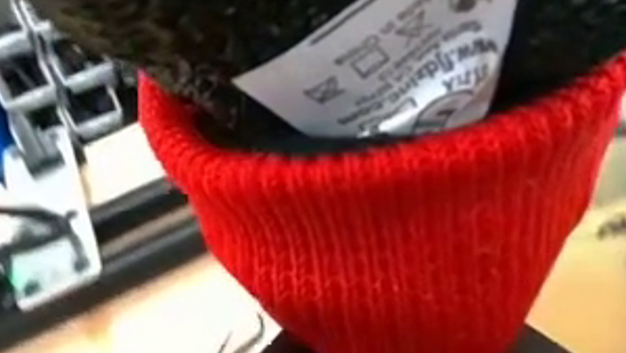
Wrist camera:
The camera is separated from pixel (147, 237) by 404 millimeters.
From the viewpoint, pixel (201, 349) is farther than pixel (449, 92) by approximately 283 millimeters.
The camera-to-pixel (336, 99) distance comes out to 62 millimeters.
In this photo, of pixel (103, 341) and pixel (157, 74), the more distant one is pixel (103, 341).
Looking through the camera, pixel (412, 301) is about 67 millimeters away.
